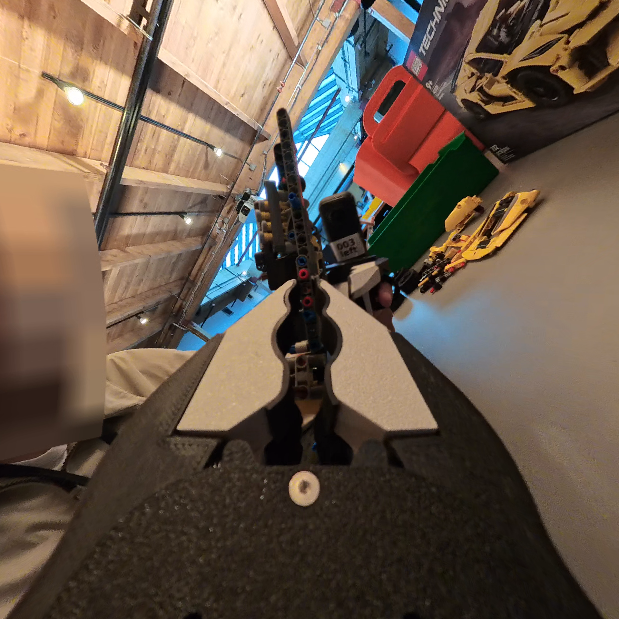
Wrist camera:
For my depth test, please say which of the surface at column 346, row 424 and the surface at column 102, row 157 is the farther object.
surface at column 102, row 157
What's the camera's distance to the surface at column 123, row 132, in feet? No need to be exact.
8
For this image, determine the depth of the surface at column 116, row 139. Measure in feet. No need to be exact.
8
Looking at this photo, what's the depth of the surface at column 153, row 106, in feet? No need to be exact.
10
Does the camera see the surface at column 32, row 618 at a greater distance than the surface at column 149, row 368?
no
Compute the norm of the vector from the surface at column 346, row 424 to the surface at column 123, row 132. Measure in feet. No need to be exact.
11
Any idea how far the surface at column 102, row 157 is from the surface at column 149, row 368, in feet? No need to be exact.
12
